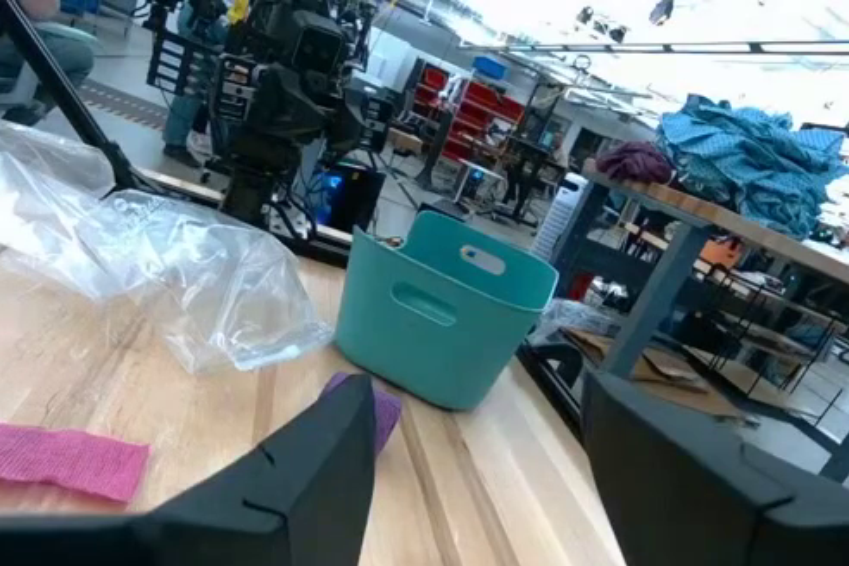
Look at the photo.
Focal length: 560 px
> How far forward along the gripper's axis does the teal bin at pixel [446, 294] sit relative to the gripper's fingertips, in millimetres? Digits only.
366
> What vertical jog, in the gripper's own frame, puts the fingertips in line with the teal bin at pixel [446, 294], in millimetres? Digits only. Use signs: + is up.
-103
